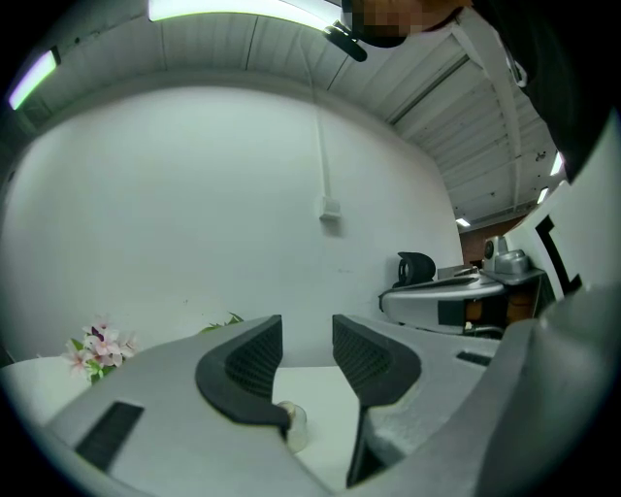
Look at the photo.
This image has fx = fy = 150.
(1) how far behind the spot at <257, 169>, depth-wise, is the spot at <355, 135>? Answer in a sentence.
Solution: Subtracting the depth of the spot at <257, 169> from that of the spot at <355, 135> gives 315 mm.
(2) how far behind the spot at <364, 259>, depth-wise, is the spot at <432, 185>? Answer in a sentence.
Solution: Subtracting the depth of the spot at <364, 259> from that of the spot at <432, 185> gives 593 mm.
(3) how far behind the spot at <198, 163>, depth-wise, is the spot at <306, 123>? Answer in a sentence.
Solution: Subtracting the depth of the spot at <198, 163> from that of the spot at <306, 123> gives 250 mm.
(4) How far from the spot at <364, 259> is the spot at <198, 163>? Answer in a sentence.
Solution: The distance from the spot at <198, 163> to the spot at <364, 259> is 829 mm.
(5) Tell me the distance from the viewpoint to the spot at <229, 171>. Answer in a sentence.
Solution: The distance from the camera to the spot at <229, 171> comes out to 500 mm.
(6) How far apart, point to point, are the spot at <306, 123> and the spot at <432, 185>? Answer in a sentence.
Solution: distance from the spot at <306, 123> to the spot at <432, 185> is roughly 1452 mm
